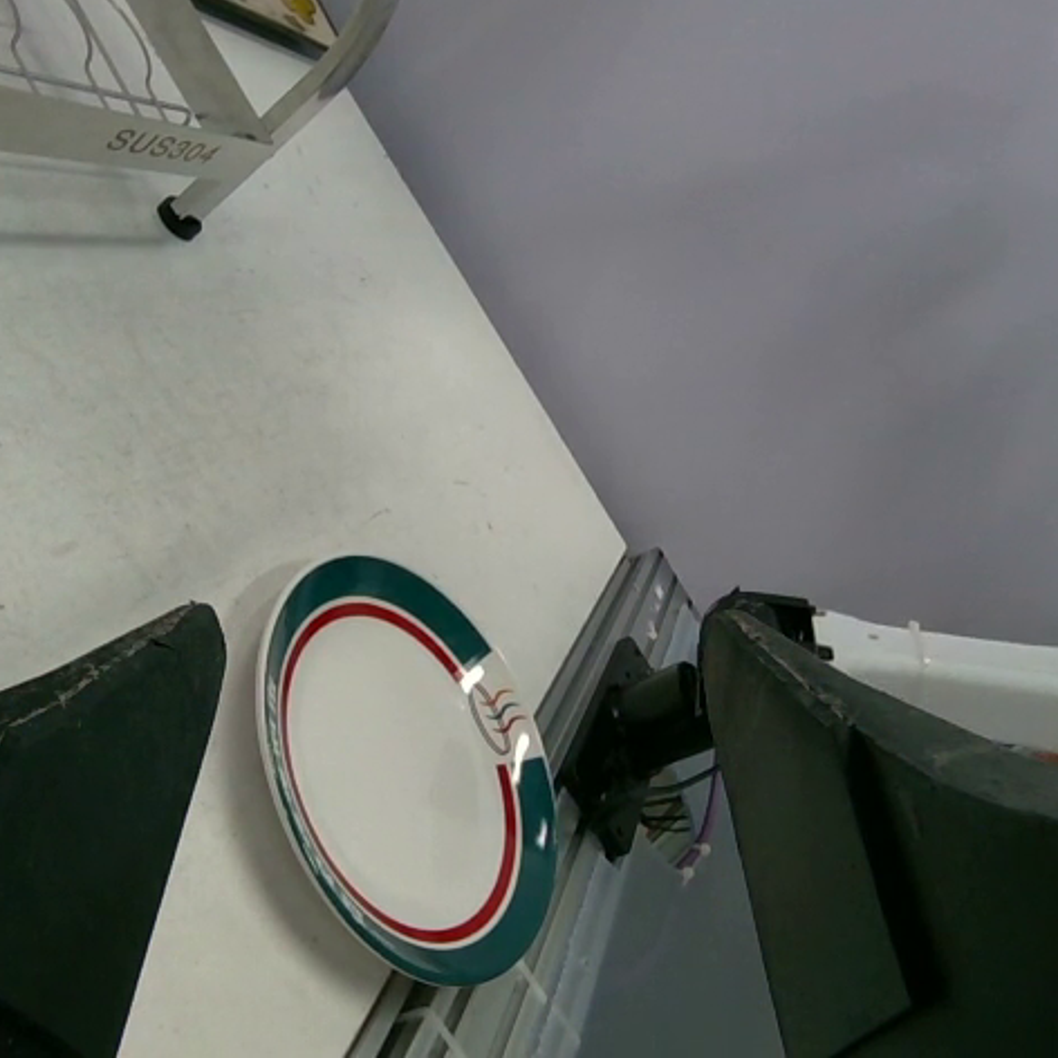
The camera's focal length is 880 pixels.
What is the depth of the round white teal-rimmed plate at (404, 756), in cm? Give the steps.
Actual size ≈ 19.3 cm
Opposite edges: (306, 570), (506, 969)
Size in pixels = √((506 - 306)² + (969 - 570)²) = 446 px
Depth = focal length · actual size / size in pixels = 880 · 19.3 / 446 = 38.1 cm
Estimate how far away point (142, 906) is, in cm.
11.8
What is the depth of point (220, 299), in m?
0.472
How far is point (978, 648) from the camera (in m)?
0.549
